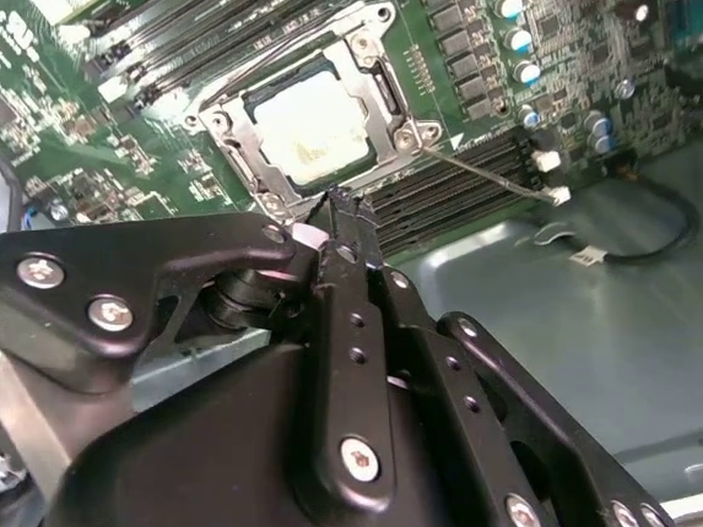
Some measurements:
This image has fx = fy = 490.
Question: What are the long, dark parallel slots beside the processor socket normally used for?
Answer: Holding memory modules

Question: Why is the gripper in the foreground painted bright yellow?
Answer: The gripper isn't yellow; it is black.

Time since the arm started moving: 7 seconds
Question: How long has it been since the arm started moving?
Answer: It has been 7 seconds since the arm started moving.

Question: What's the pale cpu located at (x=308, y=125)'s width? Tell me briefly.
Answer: 47 millimeters or so.

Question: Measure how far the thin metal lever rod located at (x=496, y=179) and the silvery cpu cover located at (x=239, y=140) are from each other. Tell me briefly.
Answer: About 122 millimeters apart.

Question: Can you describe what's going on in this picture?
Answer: A black mechanical gripper reaches toward a green circuit board with a processor socket and long dark memory slots. The board sits in a grey metal case, with a dark cable lying off to the right.

